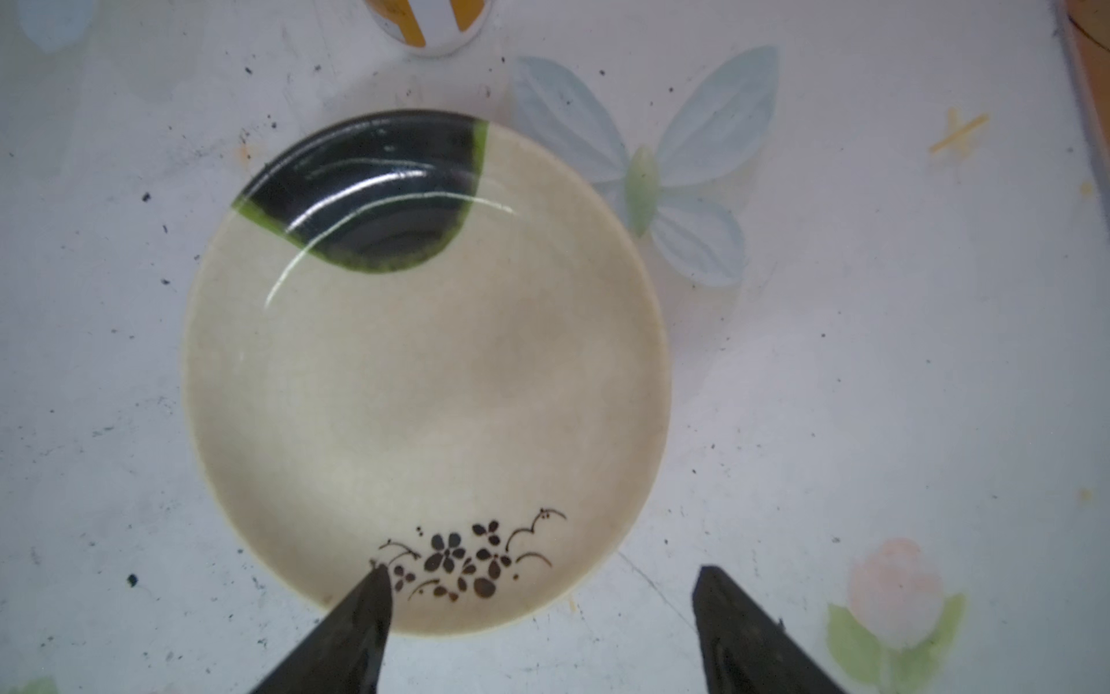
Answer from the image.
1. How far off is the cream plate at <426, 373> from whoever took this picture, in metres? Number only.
0.14
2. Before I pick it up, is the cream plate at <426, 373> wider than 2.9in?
Yes
